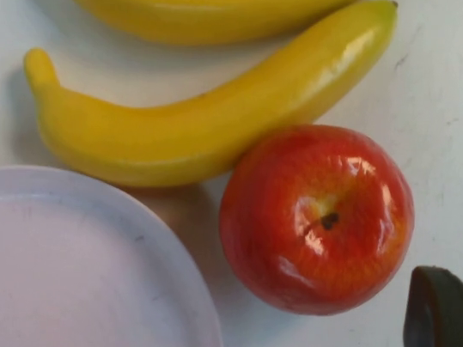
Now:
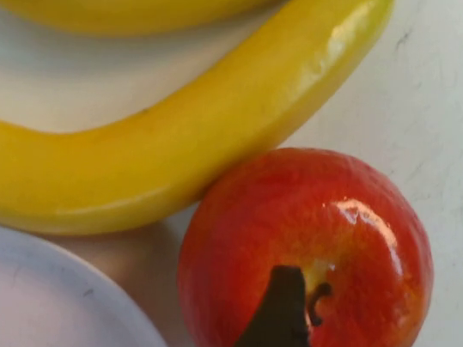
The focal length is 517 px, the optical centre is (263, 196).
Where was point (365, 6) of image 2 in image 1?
[371, 30]
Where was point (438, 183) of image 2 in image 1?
[424, 173]
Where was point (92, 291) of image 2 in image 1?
[142, 237]
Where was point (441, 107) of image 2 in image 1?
[428, 115]
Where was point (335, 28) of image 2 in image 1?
[348, 44]
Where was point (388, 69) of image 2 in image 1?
[389, 83]
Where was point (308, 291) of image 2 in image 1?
[322, 215]
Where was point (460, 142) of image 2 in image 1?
[443, 142]
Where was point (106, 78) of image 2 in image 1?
[170, 75]
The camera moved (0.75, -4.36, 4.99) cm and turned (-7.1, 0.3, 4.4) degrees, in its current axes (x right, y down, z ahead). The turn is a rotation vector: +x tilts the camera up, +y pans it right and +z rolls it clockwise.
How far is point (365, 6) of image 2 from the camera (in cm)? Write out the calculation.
Match in image 1: (371, 30)
Lens distortion: small
With the camera's turn undone = (371, 30) rotated by (7.1, -0.3, -4.4) degrees = (357, -52)
Shift in y = -52 - 6 = -58 px
Pixels from centre = -52 - 196 = -248 px
Depth = (focal length * move down - pixels from centre * move ahead) / shift = (517 * (-4.36) - (-248) * 4.99) / (-58) = (-2254.12 - (-1237.52)) / (-58) = -1016.6 / (-58) = 17.5 cm
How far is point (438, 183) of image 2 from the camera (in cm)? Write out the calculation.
Match in image 1: (424, 173)
Lens distortion: small
With the camera's turn undone = (424, 173) rotated by (7.1, -0.3, -4.4) degrees = (419, 96)
Shift in y = 96 - 183 = -87 px
Pixels from centre = 96 - 196 = -100 px
Depth = (focal length * move down - pixels from centre * move ahead) / shift = (517 * (-4.36) - (-100) * 4.99) / (-87) = (-2254.12 - (-499)) / (-87) = -1755.12 / (-87) = 20.2 cm
